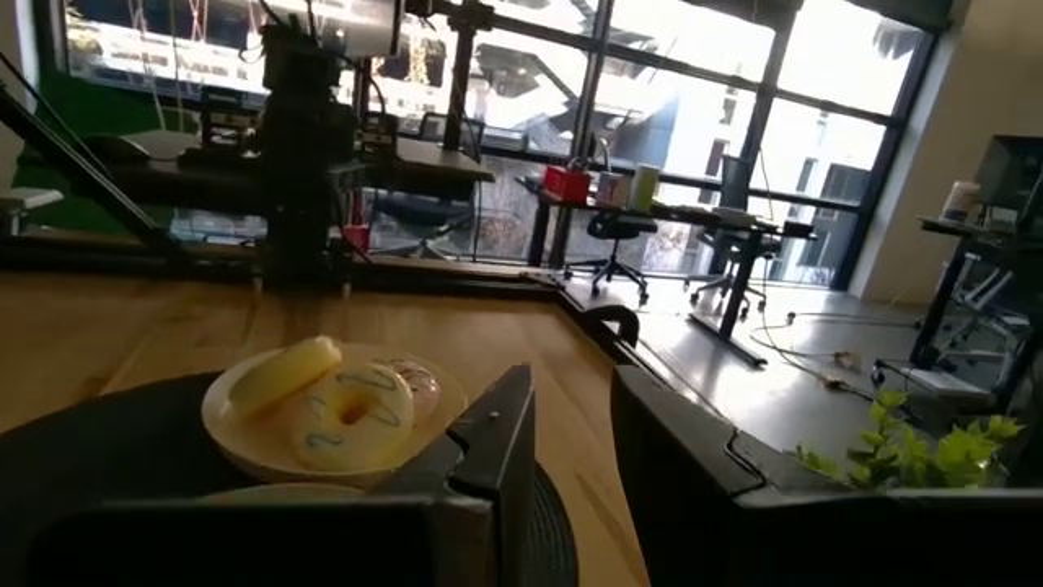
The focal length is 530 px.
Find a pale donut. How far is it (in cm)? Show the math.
Location: (352, 423)
Edges: (295, 417), (413, 417)
Size in the image = 413 - 295 = 118 px
Physical size ≈ 8.2 cm
Distance from the camera = focal length × physical size / size in the image = 530 × 8.2 / 118 = 36.8 cm
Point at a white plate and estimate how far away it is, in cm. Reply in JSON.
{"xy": [251, 439], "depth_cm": 37.7}
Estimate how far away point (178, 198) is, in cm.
96.0
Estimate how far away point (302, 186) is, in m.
0.647
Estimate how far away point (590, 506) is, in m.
0.388
